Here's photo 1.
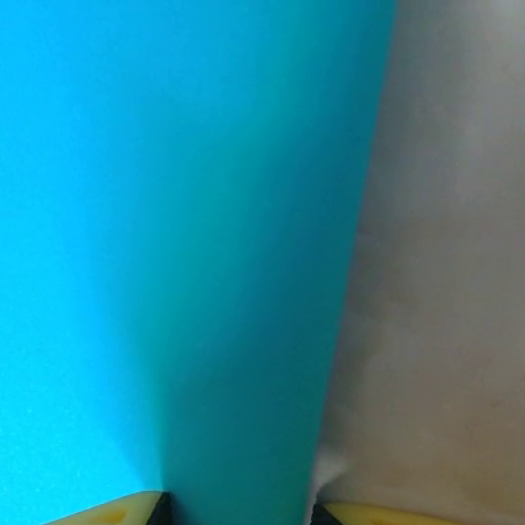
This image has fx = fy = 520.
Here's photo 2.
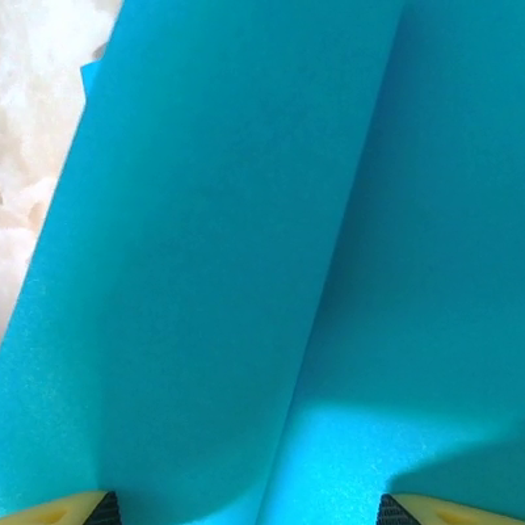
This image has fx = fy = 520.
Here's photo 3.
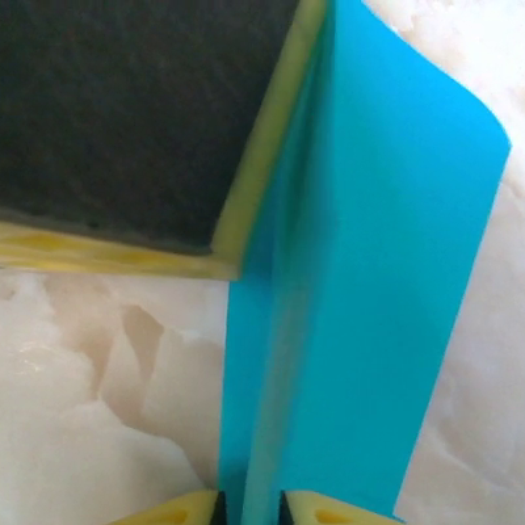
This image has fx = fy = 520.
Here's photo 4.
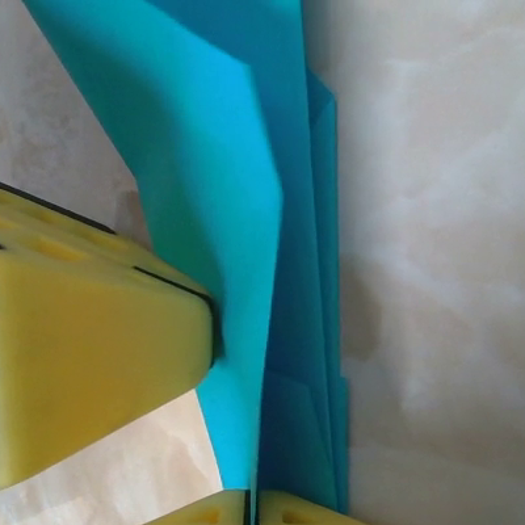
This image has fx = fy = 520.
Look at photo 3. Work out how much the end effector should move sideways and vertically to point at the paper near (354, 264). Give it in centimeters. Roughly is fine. right: 2 centimetres; up: 3 centimetres
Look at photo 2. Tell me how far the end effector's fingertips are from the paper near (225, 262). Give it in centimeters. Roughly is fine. 5 centimetres
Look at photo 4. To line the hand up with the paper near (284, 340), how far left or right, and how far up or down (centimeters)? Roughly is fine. right: 0 centimetres; up: 3 centimetres
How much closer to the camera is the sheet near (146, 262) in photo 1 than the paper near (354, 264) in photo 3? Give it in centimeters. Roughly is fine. 4 centimetres
